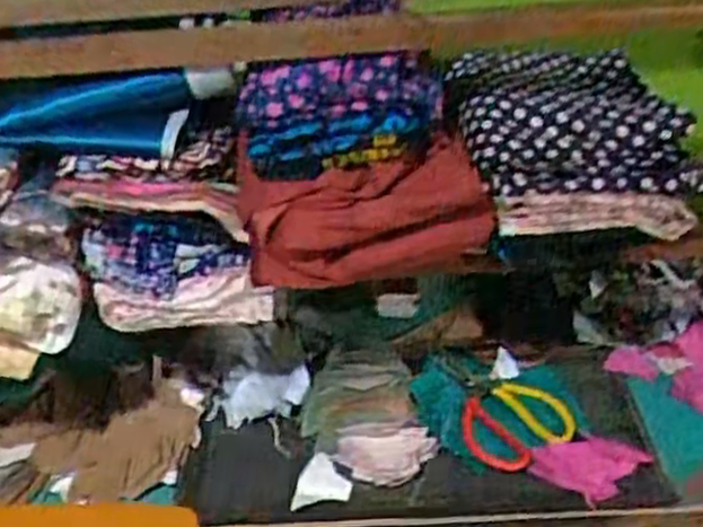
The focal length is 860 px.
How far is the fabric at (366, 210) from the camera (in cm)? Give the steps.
Endpoints: (239, 213), (495, 211)
True size ≈ 23.8 cm
Apparent size = √((495 - 239)² + (213 - 211)²) = 256 px
Distance from the camera = focal length · true size / apparent size = 860 · 23.8 / 256 = 80.0 cm
